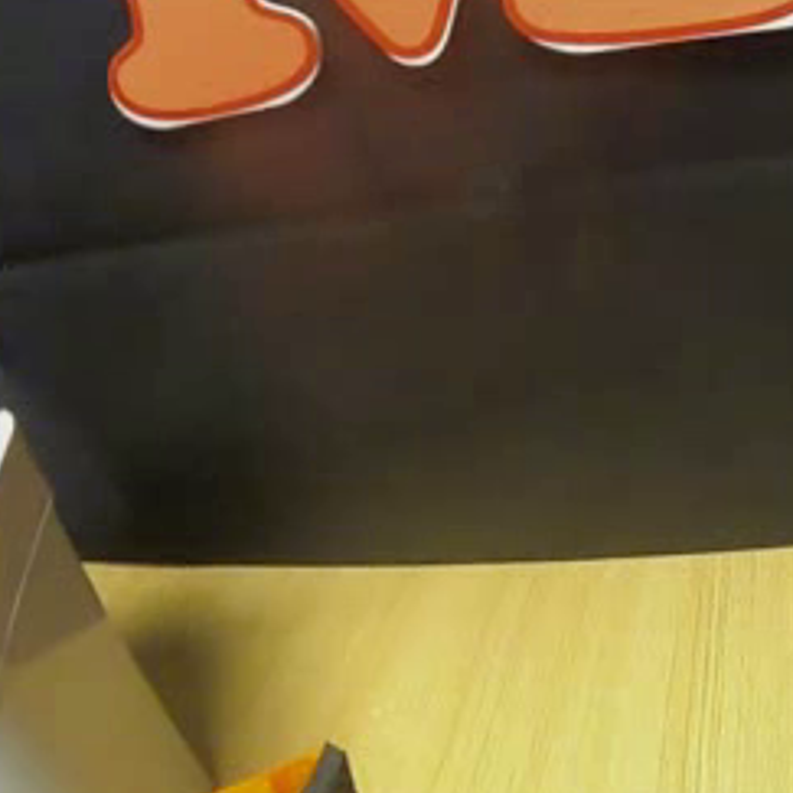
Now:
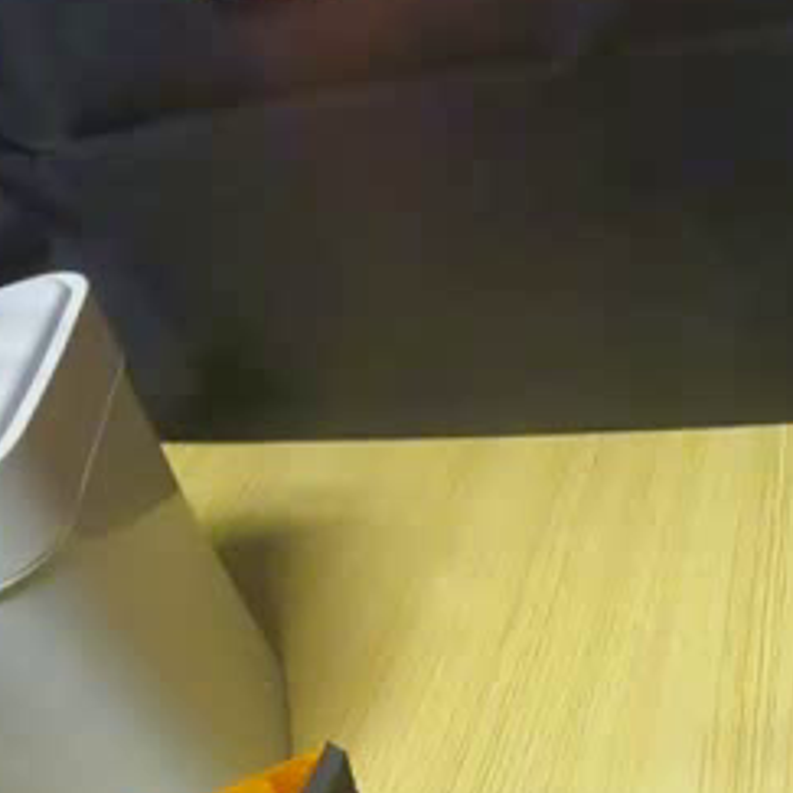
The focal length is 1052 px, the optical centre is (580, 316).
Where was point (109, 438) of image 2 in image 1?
[38, 571]
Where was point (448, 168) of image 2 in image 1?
[376, 301]
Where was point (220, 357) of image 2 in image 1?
[148, 489]
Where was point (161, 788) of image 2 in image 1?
out of view
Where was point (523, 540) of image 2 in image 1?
[458, 669]
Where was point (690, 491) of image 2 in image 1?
[624, 618]
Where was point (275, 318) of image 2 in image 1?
[205, 445]
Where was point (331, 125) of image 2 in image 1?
[258, 256]
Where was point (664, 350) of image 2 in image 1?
[595, 480]
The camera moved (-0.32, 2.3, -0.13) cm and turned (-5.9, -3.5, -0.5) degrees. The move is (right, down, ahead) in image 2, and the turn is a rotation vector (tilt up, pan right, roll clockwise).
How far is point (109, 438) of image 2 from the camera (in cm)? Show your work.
Match in image 1: (38, 571)
Lens distortion: too large to triangulate
Estimated depth ≈ 40.5 cm
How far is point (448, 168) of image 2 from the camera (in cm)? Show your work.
Match in image 1: (376, 301)
Lens distortion: too large to triangulate
Estimated depth ≈ 55.5 cm
